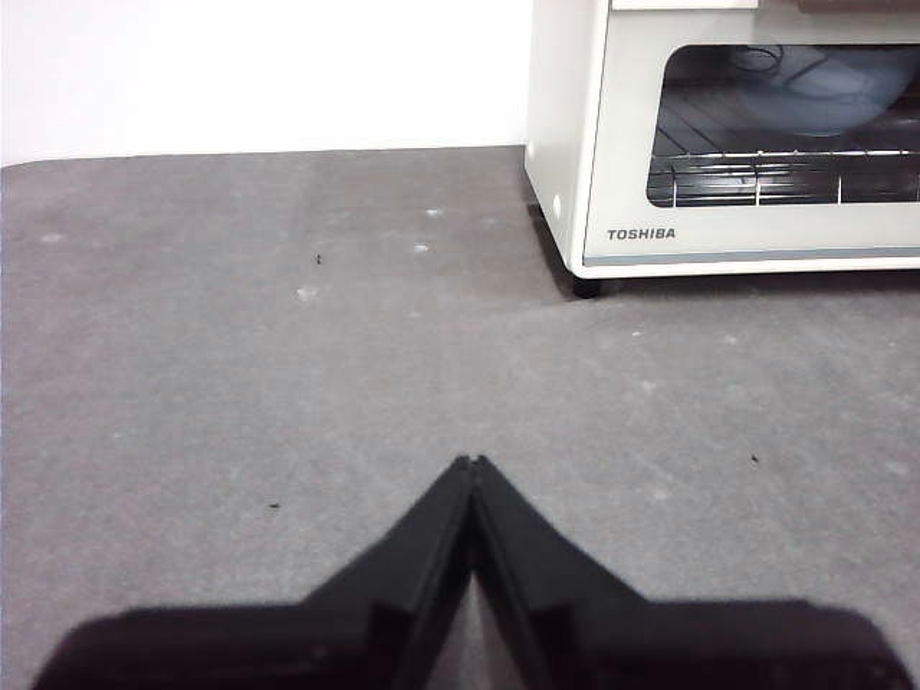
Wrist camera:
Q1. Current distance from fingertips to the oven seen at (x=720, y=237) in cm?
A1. 32.4cm

